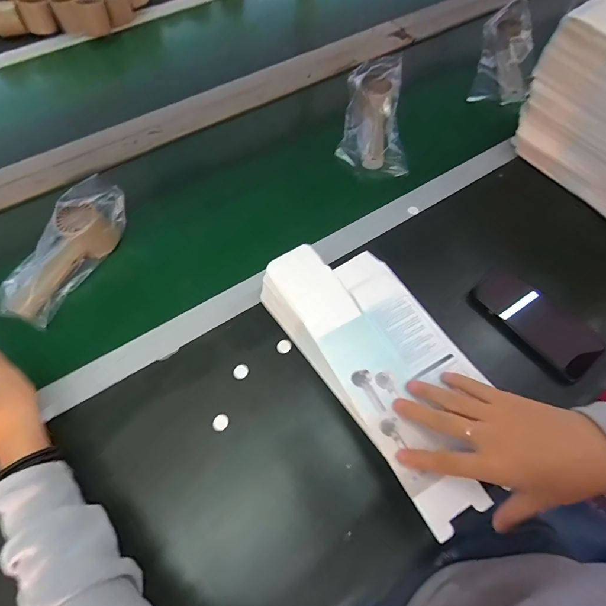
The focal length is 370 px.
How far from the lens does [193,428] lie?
1.356 feet

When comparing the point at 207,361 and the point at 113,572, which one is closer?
the point at 113,572

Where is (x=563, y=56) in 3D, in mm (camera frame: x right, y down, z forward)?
(313, -296, 440)

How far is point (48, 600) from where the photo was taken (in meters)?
0.26

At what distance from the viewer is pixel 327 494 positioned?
40.2cm

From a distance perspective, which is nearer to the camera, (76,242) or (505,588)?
(505,588)

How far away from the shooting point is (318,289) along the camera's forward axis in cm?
39.6

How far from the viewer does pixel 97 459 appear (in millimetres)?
380

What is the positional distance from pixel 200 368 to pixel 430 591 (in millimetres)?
341

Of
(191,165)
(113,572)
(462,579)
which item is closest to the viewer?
(113,572)

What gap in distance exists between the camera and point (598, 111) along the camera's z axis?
0.44 meters

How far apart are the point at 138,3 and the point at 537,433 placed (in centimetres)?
106.5

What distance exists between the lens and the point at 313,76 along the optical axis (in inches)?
26.37

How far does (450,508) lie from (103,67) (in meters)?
1.08

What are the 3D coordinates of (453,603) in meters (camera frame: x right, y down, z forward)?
(0.149, 0.299, 0.370)

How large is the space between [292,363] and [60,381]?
0.849ft

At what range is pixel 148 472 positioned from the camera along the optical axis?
15.29 inches

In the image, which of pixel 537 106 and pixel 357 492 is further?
pixel 537 106

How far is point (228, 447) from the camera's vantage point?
0.41 metres

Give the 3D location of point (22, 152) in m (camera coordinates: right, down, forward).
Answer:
(-0.795, -0.427, 1.045)

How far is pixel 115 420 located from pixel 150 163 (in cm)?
46.8

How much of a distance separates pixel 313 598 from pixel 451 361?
0.884 ft

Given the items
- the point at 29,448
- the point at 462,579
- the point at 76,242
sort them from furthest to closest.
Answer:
the point at 76,242 > the point at 462,579 > the point at 29,448
